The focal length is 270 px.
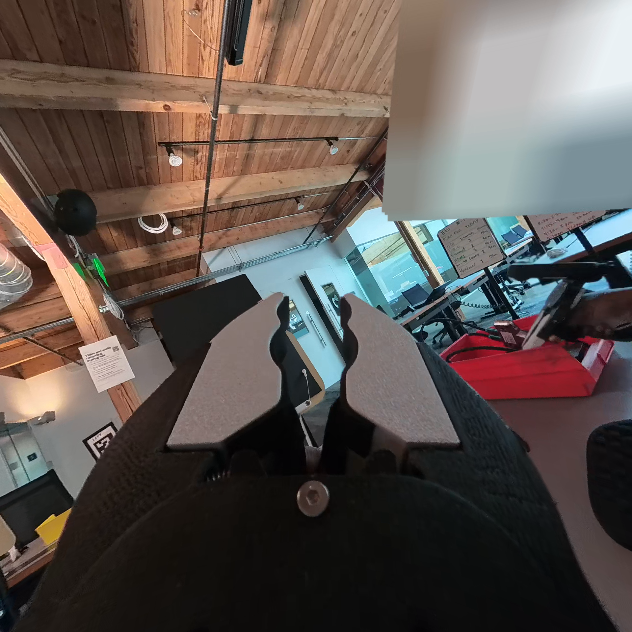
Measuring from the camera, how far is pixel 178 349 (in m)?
0.671

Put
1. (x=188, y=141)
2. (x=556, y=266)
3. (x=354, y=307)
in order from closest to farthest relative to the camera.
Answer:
(x=354, y=307)
(x=556, y=266)
(x=188, y=141)

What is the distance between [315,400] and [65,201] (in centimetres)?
292.1

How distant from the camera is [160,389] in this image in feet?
0.251

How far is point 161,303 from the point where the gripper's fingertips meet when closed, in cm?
72.4

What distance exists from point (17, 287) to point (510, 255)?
5793 mm

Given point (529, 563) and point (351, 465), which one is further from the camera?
point (351, 465)

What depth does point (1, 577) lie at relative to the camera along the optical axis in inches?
38.59

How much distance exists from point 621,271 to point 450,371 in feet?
6.242

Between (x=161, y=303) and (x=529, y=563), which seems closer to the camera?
(x=529, y=563)

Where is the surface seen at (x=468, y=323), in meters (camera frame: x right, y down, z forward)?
(2.298, 0.117, 4.003)

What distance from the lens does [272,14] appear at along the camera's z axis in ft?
6.980

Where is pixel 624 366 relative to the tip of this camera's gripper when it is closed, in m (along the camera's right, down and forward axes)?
(0.532, 0.097, 0.313)

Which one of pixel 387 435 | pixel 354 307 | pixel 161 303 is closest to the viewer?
pixel 387 435

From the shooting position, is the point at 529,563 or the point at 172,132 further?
the point at 172,132

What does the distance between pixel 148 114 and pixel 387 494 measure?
330.4 centimetres

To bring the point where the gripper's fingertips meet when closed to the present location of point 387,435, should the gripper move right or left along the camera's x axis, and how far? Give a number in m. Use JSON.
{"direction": "right", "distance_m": 0.018}

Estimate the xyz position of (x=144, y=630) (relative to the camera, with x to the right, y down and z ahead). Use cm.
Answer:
(-2.3, 4.3, 3.6)

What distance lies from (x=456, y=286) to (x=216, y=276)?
155.31 inches

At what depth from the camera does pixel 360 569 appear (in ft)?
0.135

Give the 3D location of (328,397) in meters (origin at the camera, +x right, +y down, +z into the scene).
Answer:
(0.217, 1.404, 4.550)

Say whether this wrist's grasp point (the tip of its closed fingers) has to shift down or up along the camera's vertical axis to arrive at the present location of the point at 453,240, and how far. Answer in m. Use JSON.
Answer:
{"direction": "up", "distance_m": 0.435}

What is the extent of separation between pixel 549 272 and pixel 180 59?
2961 millimetres

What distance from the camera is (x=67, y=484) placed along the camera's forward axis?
4.878 meters

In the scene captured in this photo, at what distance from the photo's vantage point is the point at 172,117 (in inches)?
98.03

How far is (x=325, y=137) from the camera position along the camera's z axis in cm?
378.1

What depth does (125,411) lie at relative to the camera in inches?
91.56
